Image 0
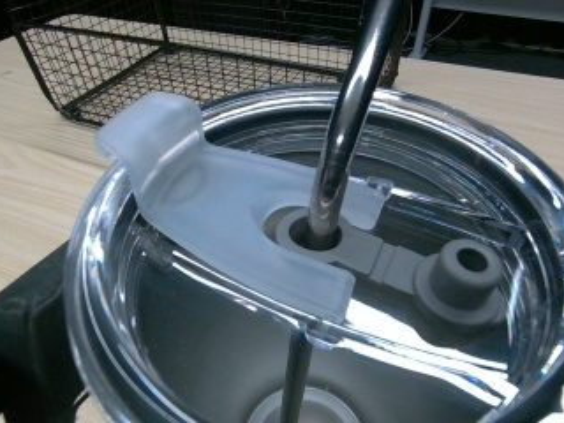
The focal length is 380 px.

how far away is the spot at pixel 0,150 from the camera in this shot ~37.1 cm
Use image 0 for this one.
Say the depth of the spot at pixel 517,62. ~178.2 cm
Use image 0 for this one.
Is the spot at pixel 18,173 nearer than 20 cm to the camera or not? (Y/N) N
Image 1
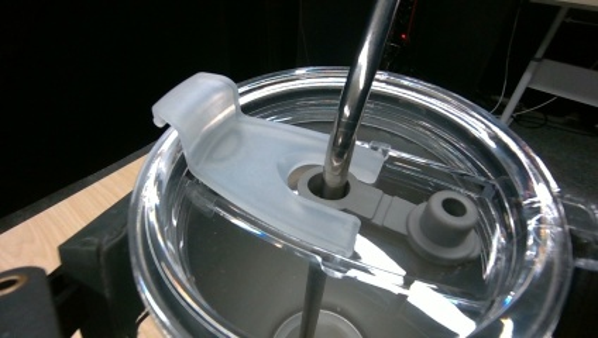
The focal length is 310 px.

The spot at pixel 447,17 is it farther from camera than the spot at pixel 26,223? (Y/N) Y
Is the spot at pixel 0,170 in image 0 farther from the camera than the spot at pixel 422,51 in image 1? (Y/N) N
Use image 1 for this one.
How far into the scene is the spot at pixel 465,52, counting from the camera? ~140.8 cm
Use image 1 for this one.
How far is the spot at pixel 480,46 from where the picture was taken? ~135.5 cm
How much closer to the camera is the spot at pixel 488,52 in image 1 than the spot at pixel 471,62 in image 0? 44.6 cm
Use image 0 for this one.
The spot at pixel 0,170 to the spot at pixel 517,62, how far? ~208.0 cm
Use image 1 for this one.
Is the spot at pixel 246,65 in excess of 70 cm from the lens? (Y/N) Y
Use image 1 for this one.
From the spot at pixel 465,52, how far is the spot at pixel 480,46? ~6.8 cm
